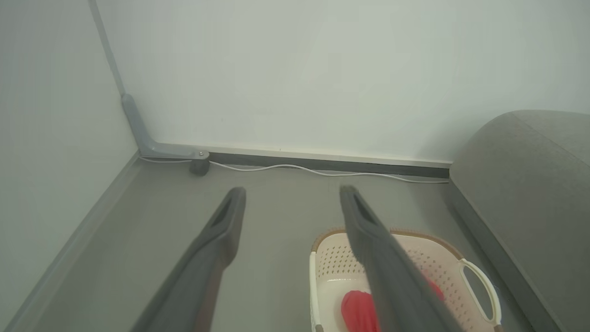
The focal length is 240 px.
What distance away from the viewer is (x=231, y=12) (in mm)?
550

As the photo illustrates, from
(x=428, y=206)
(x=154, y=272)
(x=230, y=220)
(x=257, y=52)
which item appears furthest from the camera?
(x=428, y=206)

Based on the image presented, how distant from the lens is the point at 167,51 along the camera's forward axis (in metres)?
0.599

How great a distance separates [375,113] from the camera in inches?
28.09

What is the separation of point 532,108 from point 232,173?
967 mm

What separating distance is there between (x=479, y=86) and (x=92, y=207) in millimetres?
1065

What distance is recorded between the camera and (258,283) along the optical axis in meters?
0.512

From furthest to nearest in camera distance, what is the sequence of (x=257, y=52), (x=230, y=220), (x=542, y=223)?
(x=257, y=52), (x=542, y=223), (x=230, y=220)

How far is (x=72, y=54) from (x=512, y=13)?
991mm

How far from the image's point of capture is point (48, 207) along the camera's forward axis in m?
0.435

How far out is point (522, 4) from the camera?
1.718 feet

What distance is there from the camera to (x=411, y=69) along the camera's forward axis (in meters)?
0.630

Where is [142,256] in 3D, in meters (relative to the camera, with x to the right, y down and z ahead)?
(-0.358, 0.212, 0.539)

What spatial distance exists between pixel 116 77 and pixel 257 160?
17.57 inches

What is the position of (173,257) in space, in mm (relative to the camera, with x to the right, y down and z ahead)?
(-286, 215, 543)

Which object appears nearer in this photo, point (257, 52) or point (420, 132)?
point (257, 52)

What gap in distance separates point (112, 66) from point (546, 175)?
39.15 inches

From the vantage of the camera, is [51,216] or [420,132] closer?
[51,216]

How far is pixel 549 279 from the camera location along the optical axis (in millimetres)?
389

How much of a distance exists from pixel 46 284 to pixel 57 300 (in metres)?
0.044

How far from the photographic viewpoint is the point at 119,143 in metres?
0.636

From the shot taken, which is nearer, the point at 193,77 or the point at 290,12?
the point at 290,12

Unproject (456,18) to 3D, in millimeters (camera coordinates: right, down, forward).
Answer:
(385, -353, 551)
